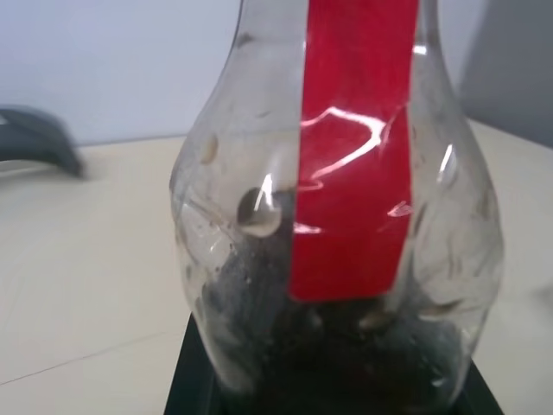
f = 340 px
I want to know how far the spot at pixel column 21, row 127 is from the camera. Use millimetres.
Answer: About 386 mm
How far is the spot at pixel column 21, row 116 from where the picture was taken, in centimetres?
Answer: About 38.4 cm
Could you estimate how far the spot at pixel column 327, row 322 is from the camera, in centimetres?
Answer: About 7.2 cm
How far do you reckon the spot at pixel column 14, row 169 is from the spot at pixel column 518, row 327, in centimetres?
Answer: About 58.9 cm
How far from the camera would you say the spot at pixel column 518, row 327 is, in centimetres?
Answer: About 27.7 cm
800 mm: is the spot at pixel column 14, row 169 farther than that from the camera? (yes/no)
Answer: No
